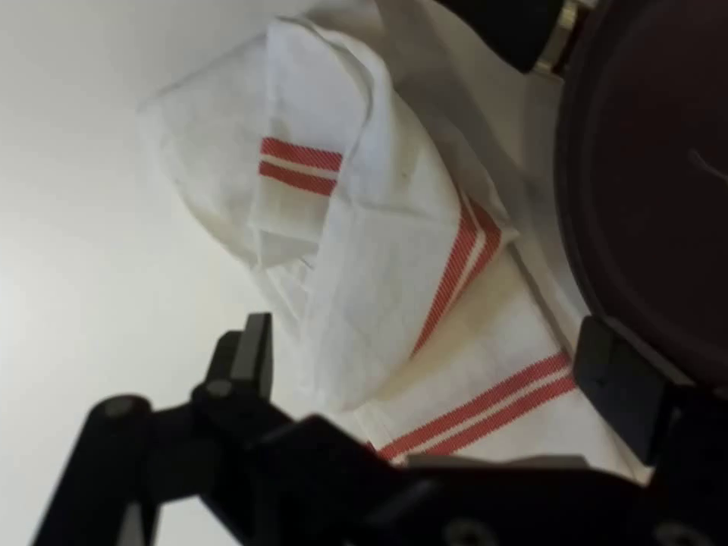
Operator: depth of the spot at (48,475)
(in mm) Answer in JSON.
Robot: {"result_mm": 348}
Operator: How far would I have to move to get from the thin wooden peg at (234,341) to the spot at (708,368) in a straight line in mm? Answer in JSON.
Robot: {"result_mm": null}
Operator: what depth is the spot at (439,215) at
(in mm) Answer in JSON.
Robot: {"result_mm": 295}
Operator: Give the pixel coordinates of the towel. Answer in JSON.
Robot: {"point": [393, 249]}
